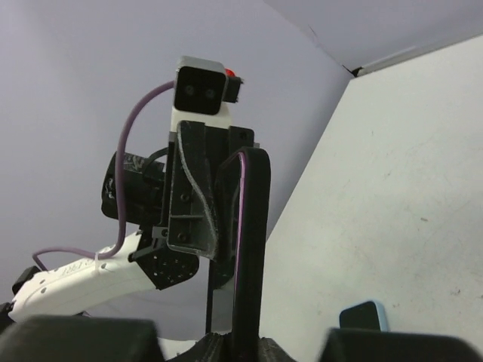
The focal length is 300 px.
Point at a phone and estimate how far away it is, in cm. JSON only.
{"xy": [367, 314], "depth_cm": 37.8}
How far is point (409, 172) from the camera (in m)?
0.407
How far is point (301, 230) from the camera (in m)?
0.549
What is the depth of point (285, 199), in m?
0.719
